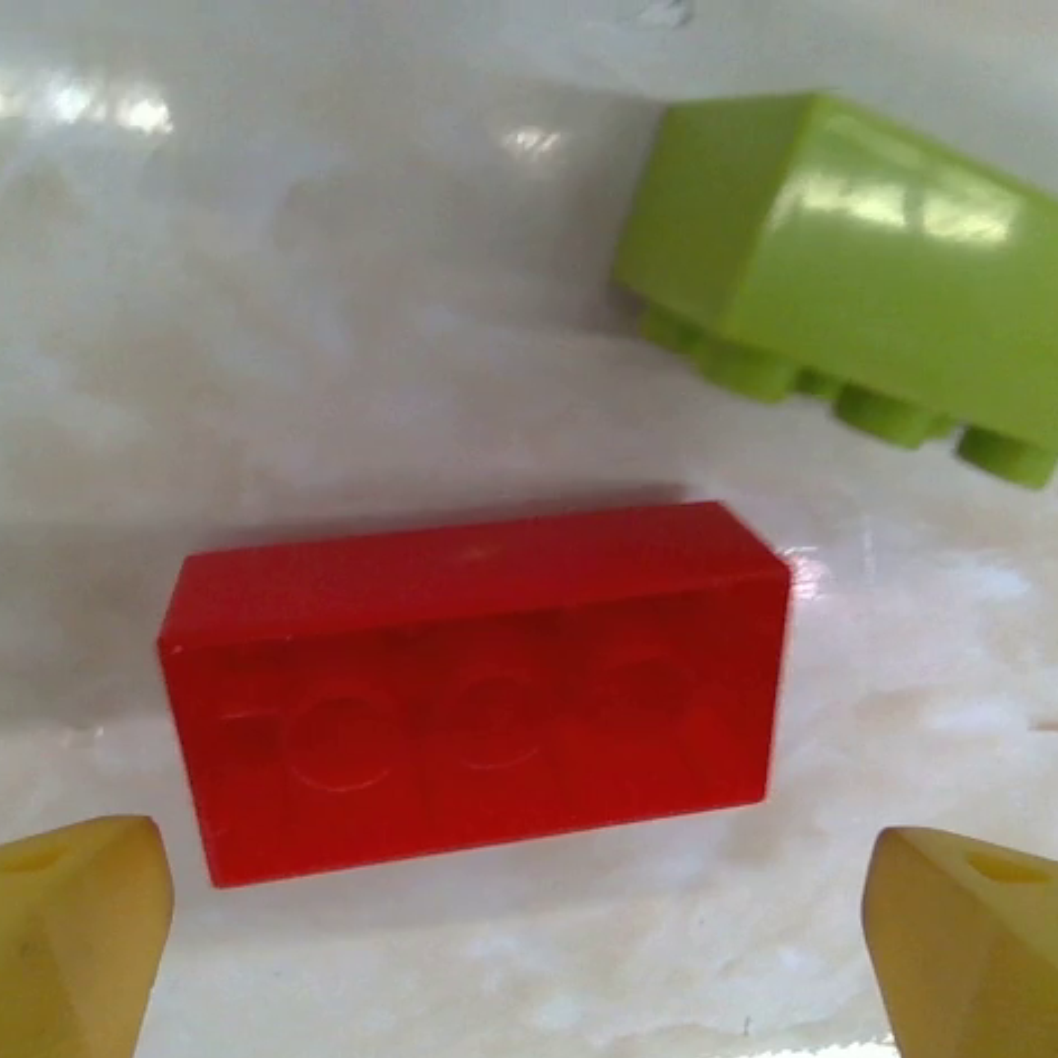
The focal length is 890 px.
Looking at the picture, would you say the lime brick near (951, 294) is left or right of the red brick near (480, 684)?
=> right
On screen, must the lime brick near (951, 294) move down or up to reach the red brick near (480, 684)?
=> down
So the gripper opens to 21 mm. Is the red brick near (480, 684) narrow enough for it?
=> No
